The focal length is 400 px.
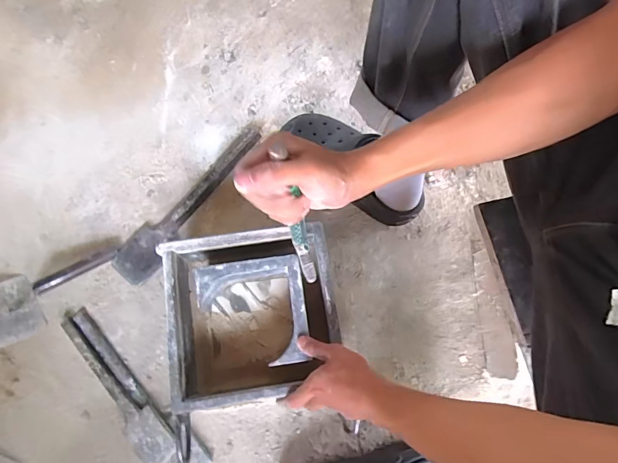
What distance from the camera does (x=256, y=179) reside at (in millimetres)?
316

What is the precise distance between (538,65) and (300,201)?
0.734ft

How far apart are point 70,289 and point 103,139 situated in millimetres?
275

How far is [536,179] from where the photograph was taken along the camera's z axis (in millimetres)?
416

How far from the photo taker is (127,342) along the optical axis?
65.8 cm

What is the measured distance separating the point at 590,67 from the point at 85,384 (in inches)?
30.54

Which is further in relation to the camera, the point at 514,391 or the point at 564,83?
the point at 514,391

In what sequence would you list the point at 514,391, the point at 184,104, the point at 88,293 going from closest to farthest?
the point at 514,391
the point at 88,293
the point at 184,104

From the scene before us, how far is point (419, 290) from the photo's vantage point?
0.674 meters

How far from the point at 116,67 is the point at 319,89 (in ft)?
1.312

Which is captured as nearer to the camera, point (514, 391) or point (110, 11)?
point (514, 391)

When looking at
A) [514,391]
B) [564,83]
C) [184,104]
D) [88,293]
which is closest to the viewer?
[564,83]

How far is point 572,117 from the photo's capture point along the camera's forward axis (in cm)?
33.0

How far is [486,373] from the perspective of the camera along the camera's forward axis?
2.046 ft

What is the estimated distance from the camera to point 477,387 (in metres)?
0.621

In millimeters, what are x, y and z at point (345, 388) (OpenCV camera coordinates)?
(41, 175, 443)

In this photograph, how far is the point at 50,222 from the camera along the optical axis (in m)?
0.713

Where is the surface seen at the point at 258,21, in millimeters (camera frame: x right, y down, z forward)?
(-102, -428, 810)

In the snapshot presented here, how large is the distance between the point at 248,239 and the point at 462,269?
367 millimetres

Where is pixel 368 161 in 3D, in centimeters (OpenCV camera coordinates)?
(5.3, -6.2, 35.2)

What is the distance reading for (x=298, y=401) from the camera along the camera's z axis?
497mm

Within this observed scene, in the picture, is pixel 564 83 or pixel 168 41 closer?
pixel 564 83

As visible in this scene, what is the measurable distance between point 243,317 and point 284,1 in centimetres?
65.2
